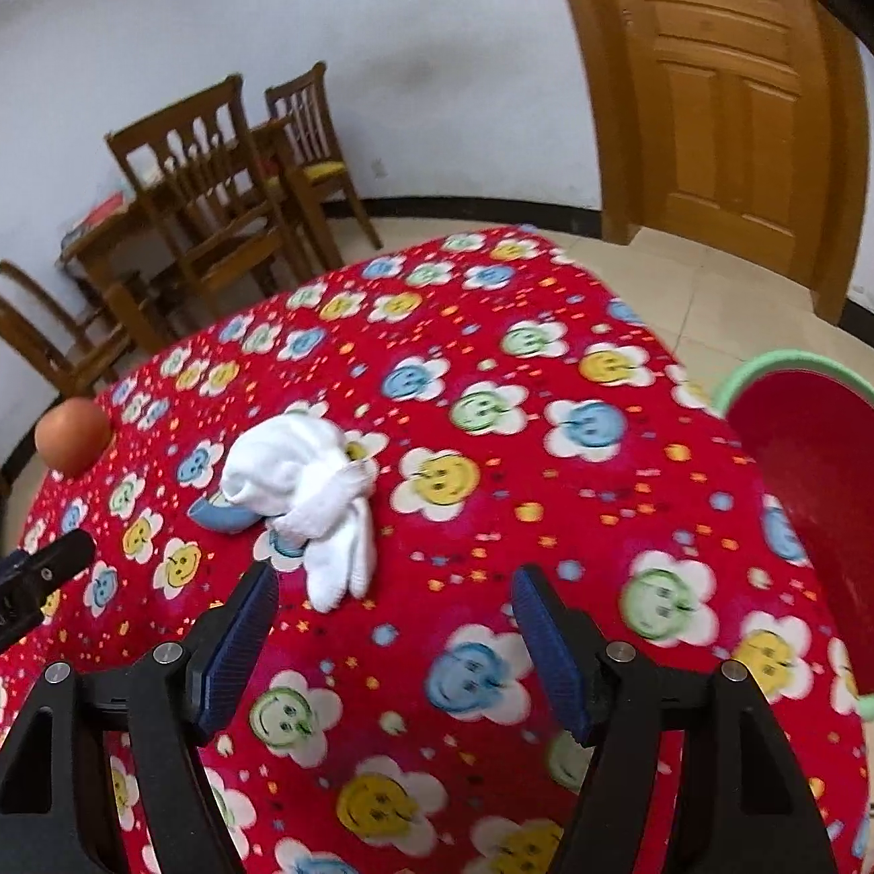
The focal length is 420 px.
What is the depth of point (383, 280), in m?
0.321
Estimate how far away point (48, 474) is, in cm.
32.9
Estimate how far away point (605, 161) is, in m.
1.028
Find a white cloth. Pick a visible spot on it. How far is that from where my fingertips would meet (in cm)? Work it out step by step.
Where the fingertips would meet: at (402, 574), depth ≈ 12.9 cm
White cloth: at (286, 468), depth ≈ 16.0 cm
Ahead = object depth - fingertip depth = 16.0 - 12.9 = 3.1 cm
Right of the fingertips ≈ -4.5 cm
Down from the fingertips ≈ -3.3 cm
Straight-line distance = sqrt(ahead^2 + right^2 + down^2) = sqrt(3.1^2 + (-4.5)^2 + (-3.3)^2) = 6.4 cm
